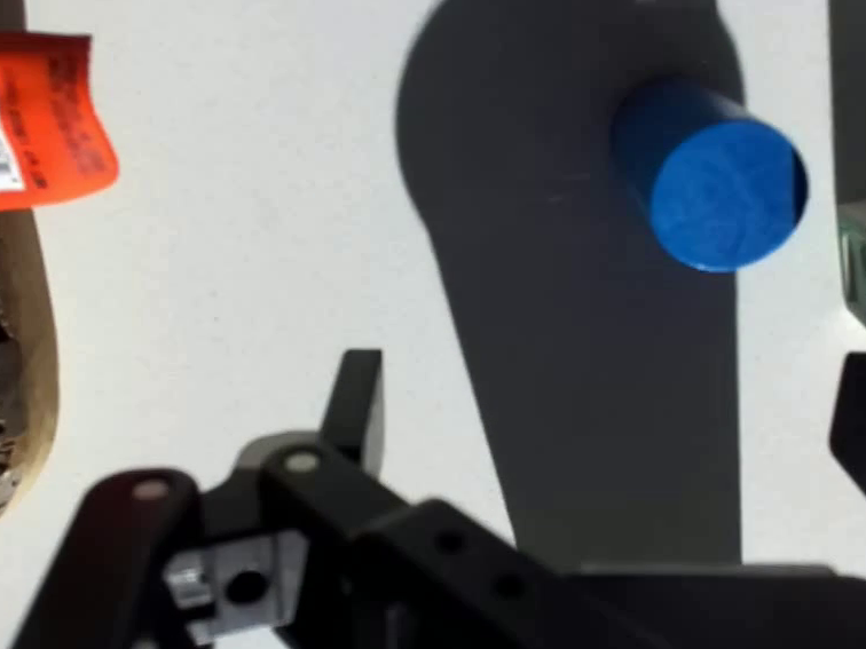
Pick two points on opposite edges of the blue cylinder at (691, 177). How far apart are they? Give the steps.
Real span ~ 2.7 cm
Edge pixels: (641, 205), (777, 131)
Apparent span = sqrt((777 - 641)**2 + (205 - 131)**2) = 155 px
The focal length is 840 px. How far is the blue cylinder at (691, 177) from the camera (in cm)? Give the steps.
Distance = focal length * real span / apparent span = 840 * 2.7 / 155 = 14.6 cm
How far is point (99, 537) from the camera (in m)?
0.098
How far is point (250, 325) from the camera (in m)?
0.237
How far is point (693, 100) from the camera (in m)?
0.180
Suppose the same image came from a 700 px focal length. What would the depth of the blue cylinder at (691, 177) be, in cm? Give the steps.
Distance = focal length * real span / apparent span = 700 * 2.7 / 155 = 12.2 cm
